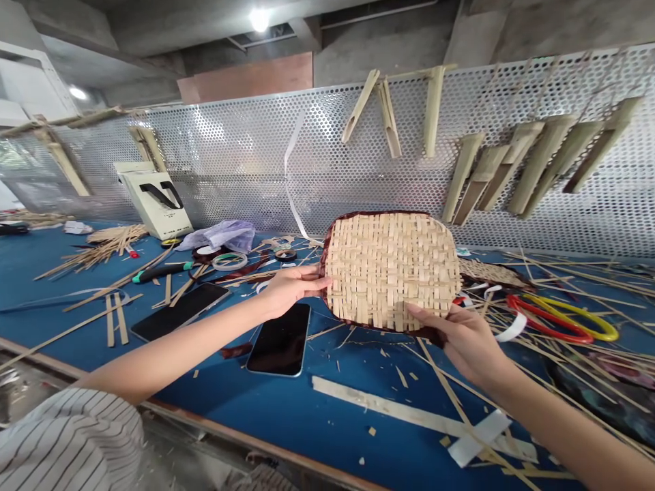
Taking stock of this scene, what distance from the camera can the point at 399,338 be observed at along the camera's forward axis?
34.8 centimetres

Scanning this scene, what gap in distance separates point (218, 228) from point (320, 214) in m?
0.318

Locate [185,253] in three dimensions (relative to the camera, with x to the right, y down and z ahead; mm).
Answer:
(-437, 33, 607)

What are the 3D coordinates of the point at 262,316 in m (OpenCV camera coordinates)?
(-0.083, 0.121, 0.265)

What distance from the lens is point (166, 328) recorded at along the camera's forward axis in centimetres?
33.2

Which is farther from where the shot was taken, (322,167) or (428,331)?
(322,167)

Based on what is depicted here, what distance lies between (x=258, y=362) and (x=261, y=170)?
2.076 feet

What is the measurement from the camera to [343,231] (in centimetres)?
33.0

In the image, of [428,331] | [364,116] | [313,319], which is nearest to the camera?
[428,331]

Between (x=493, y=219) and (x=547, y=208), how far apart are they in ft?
0.341

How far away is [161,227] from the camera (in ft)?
2.181

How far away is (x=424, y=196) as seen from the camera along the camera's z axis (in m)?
0.605

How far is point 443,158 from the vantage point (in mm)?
557

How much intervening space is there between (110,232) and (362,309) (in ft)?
3.288

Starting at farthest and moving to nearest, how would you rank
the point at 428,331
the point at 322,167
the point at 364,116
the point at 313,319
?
the point at 322,167
the point at 364,116
the point at 313,319
the point at 428,331

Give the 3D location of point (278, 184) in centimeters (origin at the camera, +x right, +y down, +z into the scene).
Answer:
(-15.6, -25.4, 66.0)

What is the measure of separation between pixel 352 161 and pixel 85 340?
29.32 inches

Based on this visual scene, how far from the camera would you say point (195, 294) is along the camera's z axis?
16.16 inches

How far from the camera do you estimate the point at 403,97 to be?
1.584ft

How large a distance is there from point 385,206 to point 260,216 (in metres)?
0.437

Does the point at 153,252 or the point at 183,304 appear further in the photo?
the point at 153,252

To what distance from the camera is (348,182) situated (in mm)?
617
